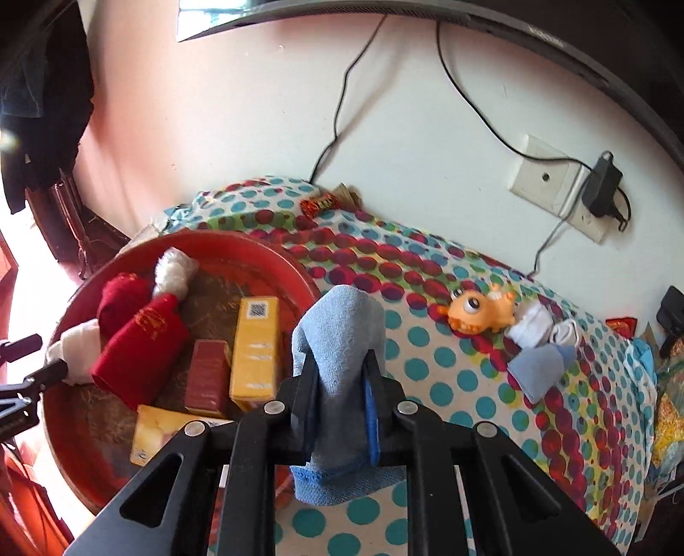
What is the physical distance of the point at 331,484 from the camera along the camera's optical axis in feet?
0.267

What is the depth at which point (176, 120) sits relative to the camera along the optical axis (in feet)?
1.414

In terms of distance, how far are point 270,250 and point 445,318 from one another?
0.661ft

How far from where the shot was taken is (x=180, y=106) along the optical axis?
1.309 feet

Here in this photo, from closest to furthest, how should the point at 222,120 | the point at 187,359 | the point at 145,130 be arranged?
1. the point at 187,359
2. the point at 222,120
3. the point at 145,130

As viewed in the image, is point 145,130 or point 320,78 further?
point 145,130

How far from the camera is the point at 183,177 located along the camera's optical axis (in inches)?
21.60

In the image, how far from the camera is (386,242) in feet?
1.155

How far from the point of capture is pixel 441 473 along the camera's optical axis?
0.048 metres

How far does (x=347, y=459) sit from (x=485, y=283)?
31.1 centimetres

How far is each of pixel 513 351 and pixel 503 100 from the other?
0.297 meters

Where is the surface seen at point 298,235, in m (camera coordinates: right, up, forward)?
(-0.055, 0.073, 0.340)

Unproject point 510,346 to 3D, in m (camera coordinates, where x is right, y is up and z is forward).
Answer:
(0.195, -0.064, 0.251)

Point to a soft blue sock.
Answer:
(342, 338)

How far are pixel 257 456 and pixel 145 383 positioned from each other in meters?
0.183

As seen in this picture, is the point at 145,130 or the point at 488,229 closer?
the point at 488,229

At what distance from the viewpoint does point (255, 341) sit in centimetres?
17.8

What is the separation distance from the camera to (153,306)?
19.0 cm
